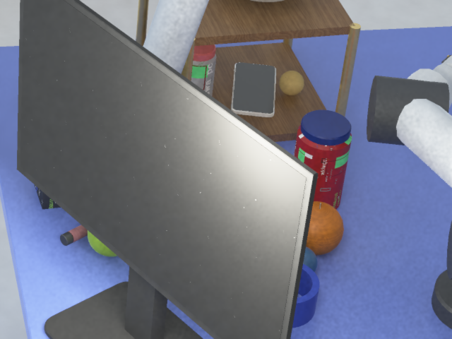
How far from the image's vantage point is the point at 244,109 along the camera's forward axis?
2597 mm

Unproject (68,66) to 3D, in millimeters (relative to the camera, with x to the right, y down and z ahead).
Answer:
(-206, -135, 2011)

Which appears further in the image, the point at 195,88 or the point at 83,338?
the point at 83,338

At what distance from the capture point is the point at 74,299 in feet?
7.263

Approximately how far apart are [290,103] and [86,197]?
2.102ft

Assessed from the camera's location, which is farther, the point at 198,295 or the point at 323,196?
the point at 323,196

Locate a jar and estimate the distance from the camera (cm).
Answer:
(325, 152), 234.1 cm

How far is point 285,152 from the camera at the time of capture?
1732 millimetres

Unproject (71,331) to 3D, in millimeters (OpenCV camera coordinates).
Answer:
(-215, 226, 2147)

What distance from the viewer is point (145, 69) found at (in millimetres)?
1879

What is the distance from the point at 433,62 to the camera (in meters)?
2.816

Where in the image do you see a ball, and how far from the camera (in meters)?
(292,82), 2.629 meters

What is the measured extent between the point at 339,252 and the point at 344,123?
19.8 centimetres

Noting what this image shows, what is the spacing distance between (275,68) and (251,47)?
0.085 m

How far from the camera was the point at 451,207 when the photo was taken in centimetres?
247.3

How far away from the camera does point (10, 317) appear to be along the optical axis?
3.345 metres

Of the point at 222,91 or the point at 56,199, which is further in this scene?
the point at 222,91

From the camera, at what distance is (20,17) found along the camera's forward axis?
6.757 ft

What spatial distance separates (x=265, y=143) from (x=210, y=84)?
85.2 centimetres
